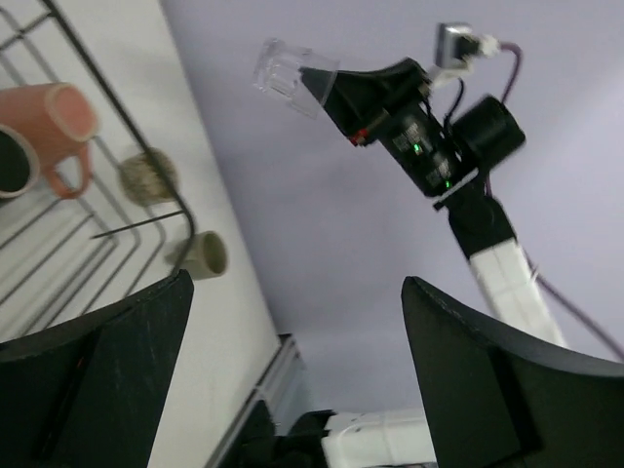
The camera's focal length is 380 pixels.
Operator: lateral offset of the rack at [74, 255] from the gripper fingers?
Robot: left: 23.9 centimetres
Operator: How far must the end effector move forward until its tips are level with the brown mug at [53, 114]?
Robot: roughly 16.0 centimetres
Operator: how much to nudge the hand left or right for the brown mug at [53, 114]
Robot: left: 18.4 centimetres
